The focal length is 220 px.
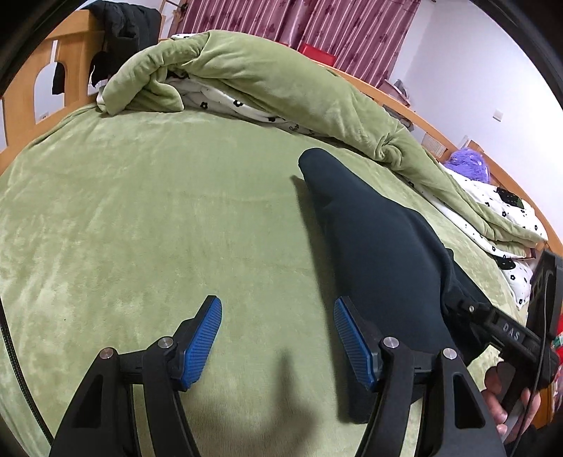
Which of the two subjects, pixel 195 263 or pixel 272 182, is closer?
pixel 195 263

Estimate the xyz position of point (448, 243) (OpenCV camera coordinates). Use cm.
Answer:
(45.3, -0.5, 44.6)

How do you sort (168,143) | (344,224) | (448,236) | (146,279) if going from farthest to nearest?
(448,236) > (168,143) > (344,224) > (146,279)

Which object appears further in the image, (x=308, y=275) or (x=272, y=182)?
(x=272, y=182)

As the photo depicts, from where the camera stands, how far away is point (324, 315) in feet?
0.685

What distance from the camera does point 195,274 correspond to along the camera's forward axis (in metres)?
0.196

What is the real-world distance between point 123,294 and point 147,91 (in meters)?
0.586

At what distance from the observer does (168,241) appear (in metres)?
0.209

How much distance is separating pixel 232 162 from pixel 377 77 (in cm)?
248.4

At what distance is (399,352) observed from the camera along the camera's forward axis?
6.7 cm

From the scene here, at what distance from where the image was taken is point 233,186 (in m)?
0.307

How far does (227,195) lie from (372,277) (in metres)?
0.211

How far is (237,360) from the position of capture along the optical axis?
0.154m

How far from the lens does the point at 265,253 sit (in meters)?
0.241

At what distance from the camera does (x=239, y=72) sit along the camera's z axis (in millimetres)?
409

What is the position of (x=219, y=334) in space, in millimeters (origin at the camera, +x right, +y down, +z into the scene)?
(-49, 74, 165)

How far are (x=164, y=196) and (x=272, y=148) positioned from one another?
0.276 meters
